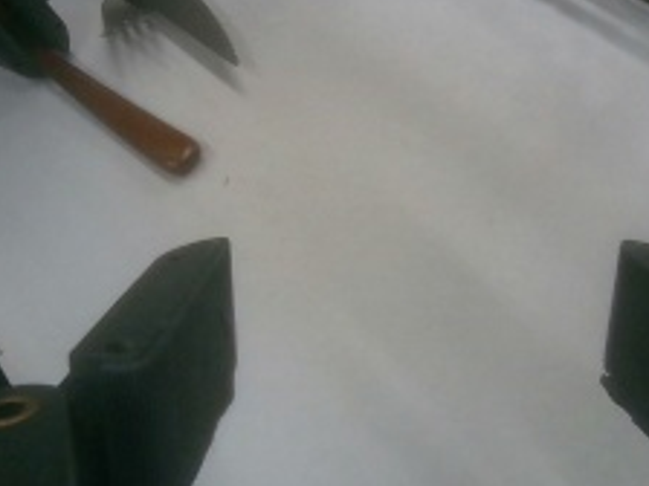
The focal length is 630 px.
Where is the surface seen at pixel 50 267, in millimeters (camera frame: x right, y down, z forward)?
(-98, 9, 232)

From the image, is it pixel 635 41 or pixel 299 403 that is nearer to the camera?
pixel 299 403

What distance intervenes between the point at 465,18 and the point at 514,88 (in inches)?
1.59

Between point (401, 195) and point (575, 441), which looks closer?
point (575, 441)

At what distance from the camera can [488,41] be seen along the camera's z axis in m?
0.244

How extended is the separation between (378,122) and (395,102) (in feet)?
0.036

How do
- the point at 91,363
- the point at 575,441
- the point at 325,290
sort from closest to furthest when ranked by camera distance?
1. the point at 91,363
2. the point at 575,441
3. the point at 325,290

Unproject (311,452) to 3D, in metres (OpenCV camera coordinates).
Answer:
(-0.004, 0.062, 0.188)

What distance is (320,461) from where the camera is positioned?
0.611 ft

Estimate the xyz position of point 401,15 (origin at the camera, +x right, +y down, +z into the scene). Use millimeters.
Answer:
(32, -94, 257)

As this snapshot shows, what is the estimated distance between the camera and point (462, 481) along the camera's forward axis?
0.580 feet

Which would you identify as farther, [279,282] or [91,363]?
[279,282]

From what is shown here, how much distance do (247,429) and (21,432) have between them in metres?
0.136

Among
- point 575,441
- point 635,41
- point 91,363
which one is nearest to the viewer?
point 91,363

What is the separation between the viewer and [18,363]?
0.712ft

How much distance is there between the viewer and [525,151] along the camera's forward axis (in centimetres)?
21.9

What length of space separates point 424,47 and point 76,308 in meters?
0.162

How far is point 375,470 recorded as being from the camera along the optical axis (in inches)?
7.18

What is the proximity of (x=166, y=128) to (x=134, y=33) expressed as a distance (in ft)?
0.205

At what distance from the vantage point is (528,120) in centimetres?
22.5

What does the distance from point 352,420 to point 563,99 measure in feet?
0.452

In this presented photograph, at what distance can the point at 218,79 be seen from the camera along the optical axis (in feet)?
0.847

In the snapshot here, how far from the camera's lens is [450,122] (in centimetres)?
23.0
